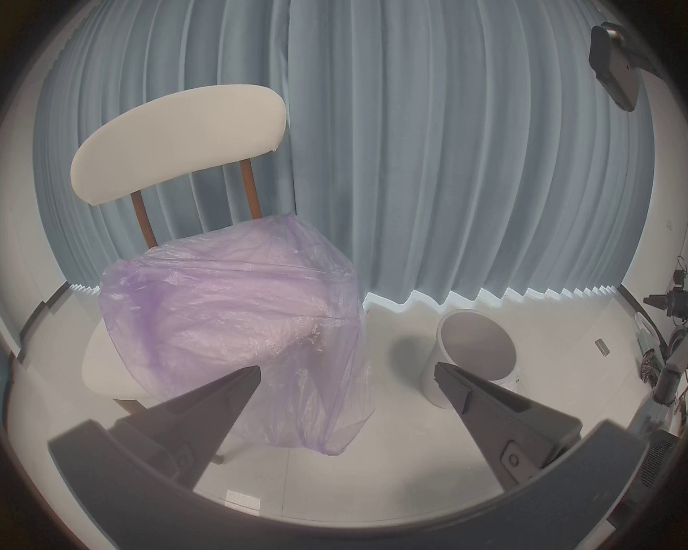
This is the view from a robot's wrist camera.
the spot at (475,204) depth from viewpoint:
52.0cm
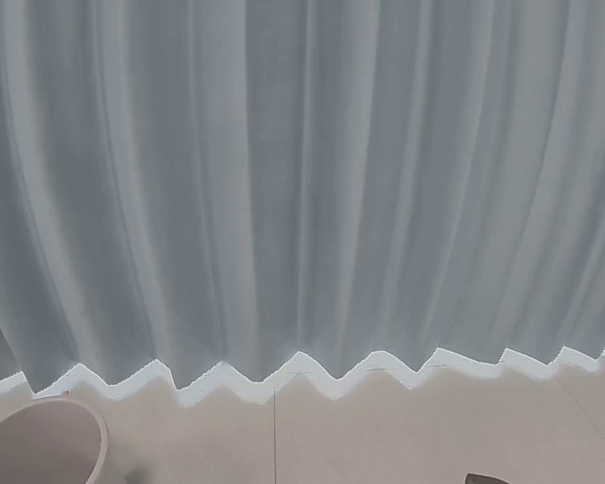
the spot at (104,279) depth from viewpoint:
67.2cm
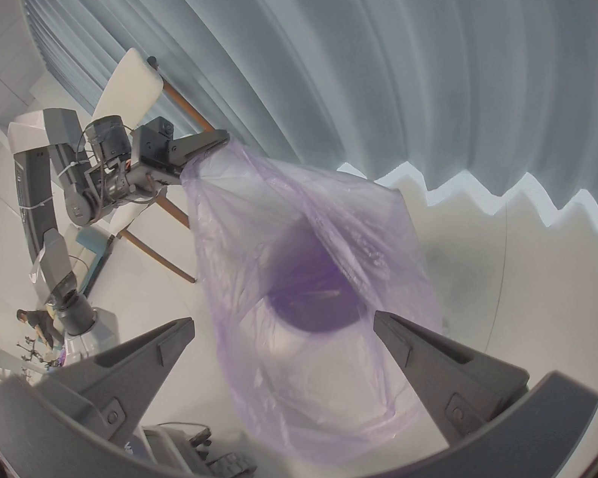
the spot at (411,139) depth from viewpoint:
47.0cm
